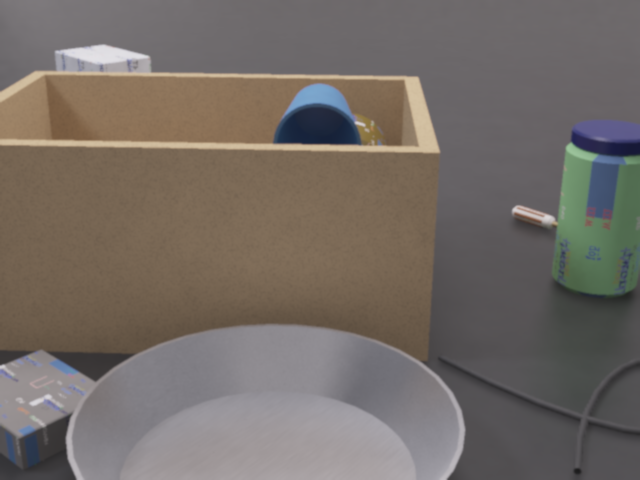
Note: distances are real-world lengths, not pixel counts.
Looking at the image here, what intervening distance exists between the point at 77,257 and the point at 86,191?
0.055m

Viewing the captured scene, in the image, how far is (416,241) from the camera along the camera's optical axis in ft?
2.180

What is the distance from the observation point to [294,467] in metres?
0.568

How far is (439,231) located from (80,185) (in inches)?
16.88

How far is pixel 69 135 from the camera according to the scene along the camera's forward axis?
90.2 cm

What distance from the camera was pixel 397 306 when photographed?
26.98 inches

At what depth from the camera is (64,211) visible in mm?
667

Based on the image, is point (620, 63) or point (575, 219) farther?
point (620, 63)

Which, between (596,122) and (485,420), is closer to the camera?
(485,420)

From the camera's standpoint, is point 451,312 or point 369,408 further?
point 451,312

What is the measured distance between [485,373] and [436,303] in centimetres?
12.3

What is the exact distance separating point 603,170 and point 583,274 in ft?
0.323

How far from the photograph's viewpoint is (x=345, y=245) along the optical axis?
0.668 m

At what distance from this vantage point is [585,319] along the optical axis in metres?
0.770

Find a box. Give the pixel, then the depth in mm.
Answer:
(37, 406), 593 mm

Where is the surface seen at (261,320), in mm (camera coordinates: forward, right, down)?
(695, -45, 62)

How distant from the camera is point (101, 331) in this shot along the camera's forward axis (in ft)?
2.311

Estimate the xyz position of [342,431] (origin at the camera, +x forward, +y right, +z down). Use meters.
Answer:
(0.606, 0.015, 0.130)
